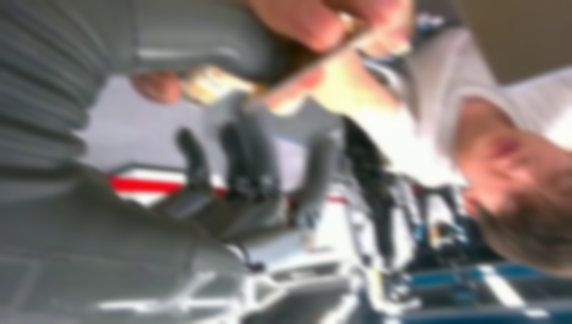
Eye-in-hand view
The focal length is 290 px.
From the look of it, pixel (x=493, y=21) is 0.2 m from the camera.
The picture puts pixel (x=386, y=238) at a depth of 1.8 m.
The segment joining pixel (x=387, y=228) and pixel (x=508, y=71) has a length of 1.8 m.
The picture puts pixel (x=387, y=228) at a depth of 1.8 m.
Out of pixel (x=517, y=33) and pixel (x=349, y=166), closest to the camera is pixel (x=517, y=33).
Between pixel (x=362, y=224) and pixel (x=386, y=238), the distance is 0.2 m.
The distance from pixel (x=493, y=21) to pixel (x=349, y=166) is 1.8 m.
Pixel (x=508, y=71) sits 0.2 m from the camera.
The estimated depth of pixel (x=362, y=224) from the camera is 1.8 m.
